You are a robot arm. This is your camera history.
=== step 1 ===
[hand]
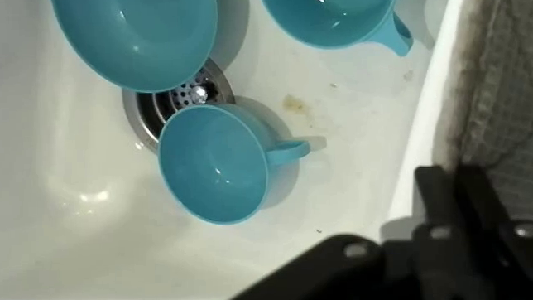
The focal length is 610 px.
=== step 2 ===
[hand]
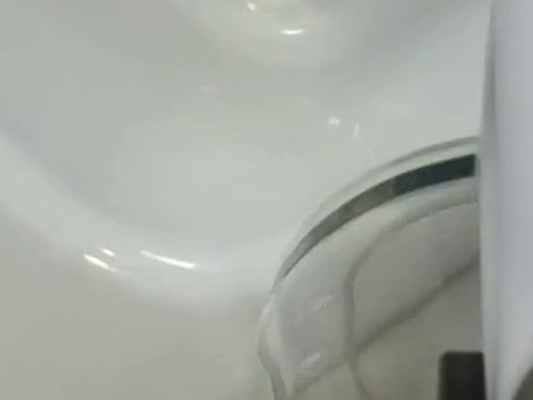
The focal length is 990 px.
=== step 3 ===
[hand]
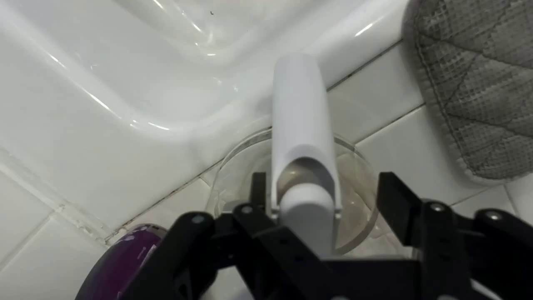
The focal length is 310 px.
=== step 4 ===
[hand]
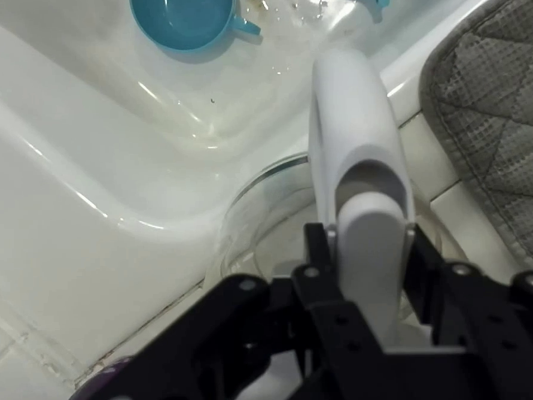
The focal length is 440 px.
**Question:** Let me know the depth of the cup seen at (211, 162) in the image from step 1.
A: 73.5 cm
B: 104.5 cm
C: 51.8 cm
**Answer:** C: 51.8 cm

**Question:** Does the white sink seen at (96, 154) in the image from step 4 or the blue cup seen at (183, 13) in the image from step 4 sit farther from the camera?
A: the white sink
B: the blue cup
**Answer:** B: the blue cup

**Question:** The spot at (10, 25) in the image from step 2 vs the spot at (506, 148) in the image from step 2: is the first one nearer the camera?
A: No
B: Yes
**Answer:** A: No

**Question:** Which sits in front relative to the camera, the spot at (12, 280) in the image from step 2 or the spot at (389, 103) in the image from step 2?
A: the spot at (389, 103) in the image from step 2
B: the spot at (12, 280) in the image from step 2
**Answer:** B: the spot at (12, 280) in the image from step 2

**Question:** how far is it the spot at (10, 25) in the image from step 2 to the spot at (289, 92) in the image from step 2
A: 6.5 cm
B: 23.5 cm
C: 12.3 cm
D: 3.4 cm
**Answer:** C: 12.3 cm

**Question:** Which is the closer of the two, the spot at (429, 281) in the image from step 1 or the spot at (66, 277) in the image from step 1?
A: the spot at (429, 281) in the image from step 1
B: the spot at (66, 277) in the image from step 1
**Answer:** A: the spot at (429, 281) in the image from step 1

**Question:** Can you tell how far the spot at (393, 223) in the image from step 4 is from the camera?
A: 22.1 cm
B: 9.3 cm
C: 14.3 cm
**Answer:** C: 14.3 cm

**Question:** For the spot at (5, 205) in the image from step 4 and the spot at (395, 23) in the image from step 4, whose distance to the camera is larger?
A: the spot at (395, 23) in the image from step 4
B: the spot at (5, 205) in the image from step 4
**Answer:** A: the spot at (395, 23) in the image from step 4

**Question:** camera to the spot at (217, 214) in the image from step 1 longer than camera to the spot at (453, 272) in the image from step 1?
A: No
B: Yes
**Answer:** B: Yes

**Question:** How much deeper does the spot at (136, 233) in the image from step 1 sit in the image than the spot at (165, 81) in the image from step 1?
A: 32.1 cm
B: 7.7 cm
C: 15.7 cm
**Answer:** B: 7.7 cm

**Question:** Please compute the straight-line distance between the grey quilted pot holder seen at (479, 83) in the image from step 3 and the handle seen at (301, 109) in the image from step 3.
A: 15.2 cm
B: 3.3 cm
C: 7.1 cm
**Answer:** A: 15.2 cm

